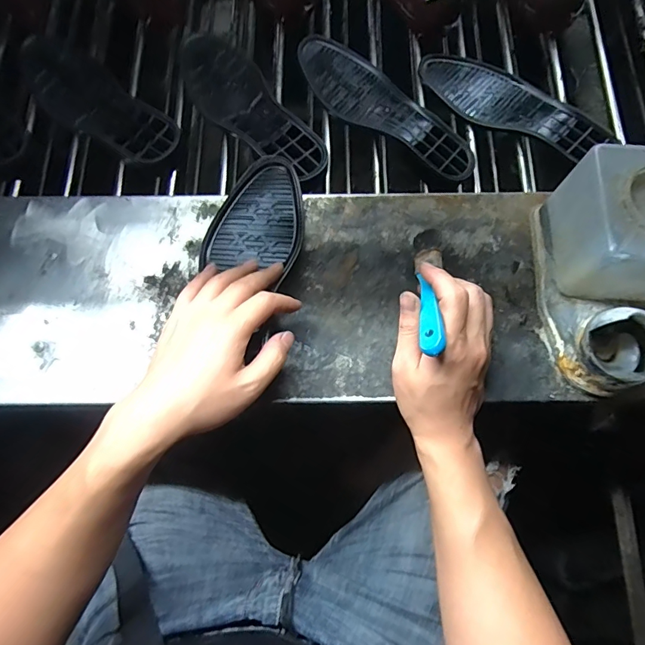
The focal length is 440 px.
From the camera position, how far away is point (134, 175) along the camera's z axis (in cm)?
69.9

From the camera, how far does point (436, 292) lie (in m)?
0.36

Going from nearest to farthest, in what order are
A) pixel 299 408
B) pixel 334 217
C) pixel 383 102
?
pixel 334 217 → pixel 383 102 → pixel 299 408

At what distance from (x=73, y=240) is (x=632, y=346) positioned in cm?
58.4

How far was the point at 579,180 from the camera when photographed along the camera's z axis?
1.306 ft

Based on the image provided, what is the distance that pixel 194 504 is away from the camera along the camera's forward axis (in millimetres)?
598

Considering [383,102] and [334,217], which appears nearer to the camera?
[334,217]

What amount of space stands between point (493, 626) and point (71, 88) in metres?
0.78

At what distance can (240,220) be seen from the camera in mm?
467

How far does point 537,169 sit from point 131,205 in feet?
1.66

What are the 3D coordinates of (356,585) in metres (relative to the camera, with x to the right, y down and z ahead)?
(0.038, 0.298, 0.495)

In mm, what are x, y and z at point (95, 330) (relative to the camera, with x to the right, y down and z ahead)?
(-236, 8, 455)

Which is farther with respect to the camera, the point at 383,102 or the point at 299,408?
the point at 299,408

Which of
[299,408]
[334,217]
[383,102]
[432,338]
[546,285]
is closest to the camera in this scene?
[432,338]

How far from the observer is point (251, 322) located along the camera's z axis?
35.7 centimetres

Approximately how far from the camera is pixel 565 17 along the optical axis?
607 millimetres

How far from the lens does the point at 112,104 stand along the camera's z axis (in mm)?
561

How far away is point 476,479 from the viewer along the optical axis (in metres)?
0.37

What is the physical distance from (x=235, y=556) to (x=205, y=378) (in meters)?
0.32

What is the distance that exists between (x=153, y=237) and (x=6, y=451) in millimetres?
602

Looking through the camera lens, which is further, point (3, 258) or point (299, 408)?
point (299, 408)

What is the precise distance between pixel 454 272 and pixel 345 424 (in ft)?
2.02

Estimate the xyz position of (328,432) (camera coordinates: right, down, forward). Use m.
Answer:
(0.013, 0.252, 1.000)
